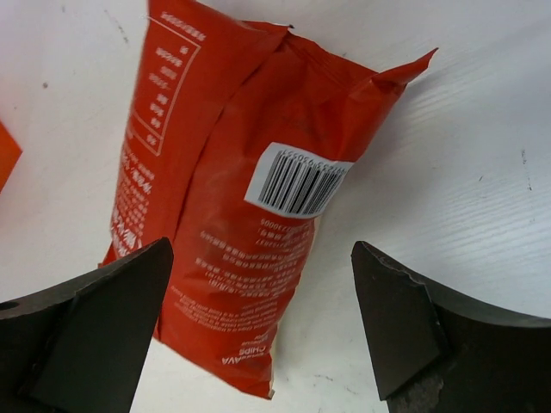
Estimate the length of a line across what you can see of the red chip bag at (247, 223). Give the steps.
Real span ~ 21.6 cm
Edges: (215, 374), (289, 33)
Span in pixels = sqrt((289 - 215)**2 + (374 - 33)**2) = 349 px
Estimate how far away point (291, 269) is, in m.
0.188
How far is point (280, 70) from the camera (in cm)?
15.1
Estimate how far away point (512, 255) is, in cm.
20.1
